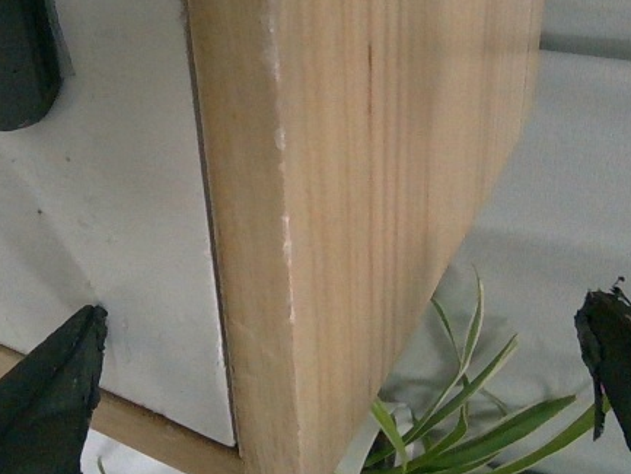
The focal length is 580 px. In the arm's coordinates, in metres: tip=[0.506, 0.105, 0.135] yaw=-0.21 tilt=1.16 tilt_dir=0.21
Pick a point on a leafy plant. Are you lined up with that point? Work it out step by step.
Leafy plant: at (449, 445)
Where the gripper would land if it went straight down: (320, 312)
Offset right in the picture ≈ 0.338 m
Offset up in the picture ≈ -0.224 m
Picture right, in the arm's axes = (cos(yaw), sin(yaw)) = (cos(-0.21), sin(-0.21)) = (0.978, -0.208)
Picture up, in the arm's axes = (-sin(yaw), cos(yaw)) = (0.208, 0.978)
Move = offset right × picture right + offset up × picture up = 0.338 × (0.978, -0.208) + (-0.224) × (0.208, 0.978) = (0.284, -0.289) m
New position = tip + move = (0.506, 0.105) + (0.284, -0.289) = (0.790, -0.184) m
Length of the move = √(0.284² + (-0.289)²) = 0.405 m
Lined up (within 0.02 m)? 0.405 ≥ 0.02, so no
